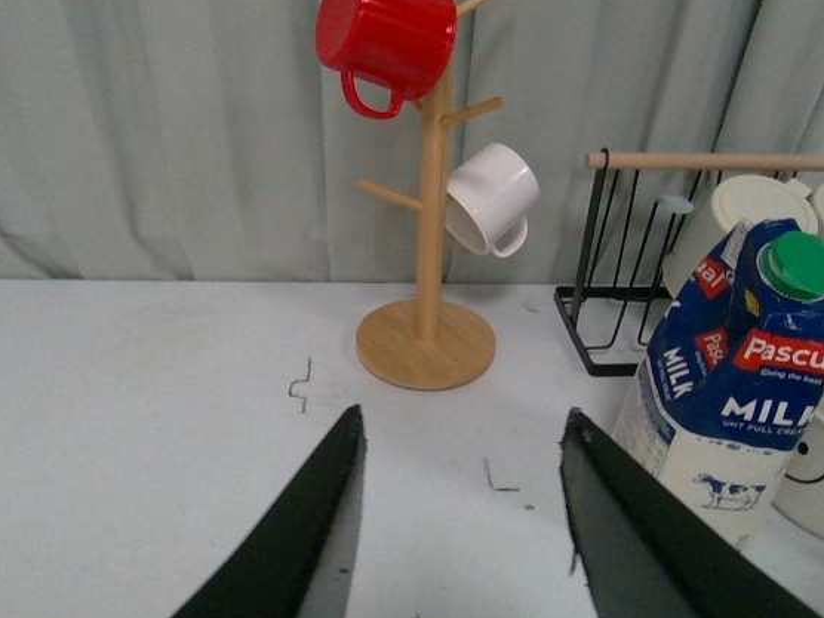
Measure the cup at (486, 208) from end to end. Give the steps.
Physical size ≈ 8.4 cm
Endpoints: (456, 238), (528, 167)
Apparent size = sqrt((528 - 456)^2 + (238 - 167)^2) = 101 px
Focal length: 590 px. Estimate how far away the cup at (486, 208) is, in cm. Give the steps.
Distance from the camera = focal length * physical size / apparent size = 590 * 8.4 / 101 = 49.1 cm
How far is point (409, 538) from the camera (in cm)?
37.1
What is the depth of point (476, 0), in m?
0.40
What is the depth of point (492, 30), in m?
0.47
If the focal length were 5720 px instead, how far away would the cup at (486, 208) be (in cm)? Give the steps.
Distance from the camera = focal length * physical size / apparent size = 5720 * 8.4 / 101 = 475.7 cm
